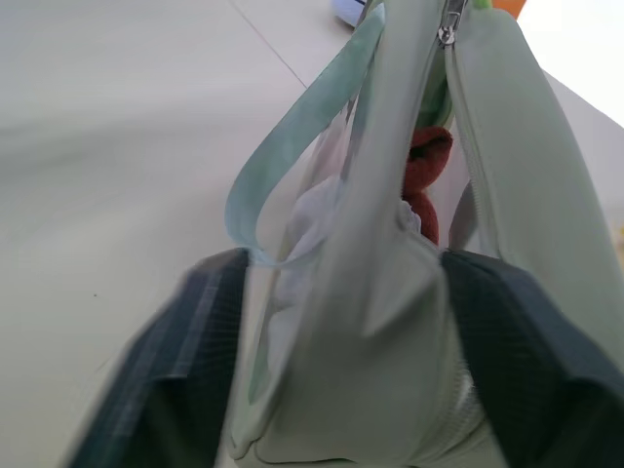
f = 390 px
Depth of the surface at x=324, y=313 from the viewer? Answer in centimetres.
9.3 centimetres.
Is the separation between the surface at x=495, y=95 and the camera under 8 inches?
Yes.
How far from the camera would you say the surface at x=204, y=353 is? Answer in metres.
0.064 metres.
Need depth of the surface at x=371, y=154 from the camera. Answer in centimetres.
10.0 centimetres.
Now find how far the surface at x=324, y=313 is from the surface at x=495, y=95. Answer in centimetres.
8.4 centimetres.
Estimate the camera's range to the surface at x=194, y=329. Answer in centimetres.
6.5 centimetres.
